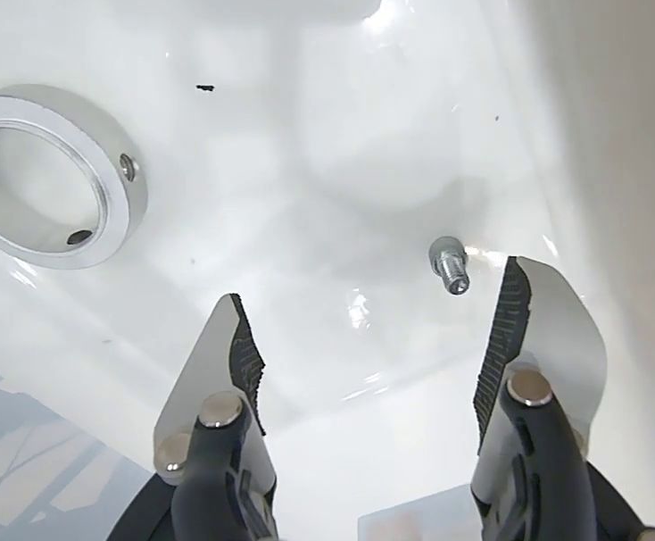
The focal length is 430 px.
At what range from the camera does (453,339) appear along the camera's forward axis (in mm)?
169

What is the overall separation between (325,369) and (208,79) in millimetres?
114

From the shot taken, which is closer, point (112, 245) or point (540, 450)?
point (540, 450)

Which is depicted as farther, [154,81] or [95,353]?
[95,353]

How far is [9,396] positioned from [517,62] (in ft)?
0.771

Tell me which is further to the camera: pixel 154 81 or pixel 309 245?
pixel 309 245

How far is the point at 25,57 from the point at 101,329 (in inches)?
3.72

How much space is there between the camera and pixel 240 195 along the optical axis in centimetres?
14.1

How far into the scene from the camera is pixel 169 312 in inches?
6.70

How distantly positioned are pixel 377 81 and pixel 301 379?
0.403 feet

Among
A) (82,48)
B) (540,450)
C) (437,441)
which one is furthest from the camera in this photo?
(437,441)

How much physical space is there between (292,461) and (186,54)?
7.35 inches

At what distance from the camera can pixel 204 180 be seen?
14.0 cm

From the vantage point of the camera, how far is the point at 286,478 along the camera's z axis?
0.232 meters

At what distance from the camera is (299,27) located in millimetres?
114

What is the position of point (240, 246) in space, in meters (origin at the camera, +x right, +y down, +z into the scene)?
(-0.030, -0.007, 0.152)

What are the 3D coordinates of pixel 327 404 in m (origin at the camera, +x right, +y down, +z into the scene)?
(-0.002, 0.062, 0.195)

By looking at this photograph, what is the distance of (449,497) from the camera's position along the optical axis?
0.139 metres

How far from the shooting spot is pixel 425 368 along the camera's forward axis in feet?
0.585

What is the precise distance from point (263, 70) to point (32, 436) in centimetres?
20.2

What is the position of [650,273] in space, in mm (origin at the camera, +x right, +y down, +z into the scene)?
(90, 0, 106)

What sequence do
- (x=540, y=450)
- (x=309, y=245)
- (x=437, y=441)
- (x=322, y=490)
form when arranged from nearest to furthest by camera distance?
(x=540, y=450) → (x=309, y=245) → (x=437, y=441) → (x=322, y=490)

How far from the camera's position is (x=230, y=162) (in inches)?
5.35
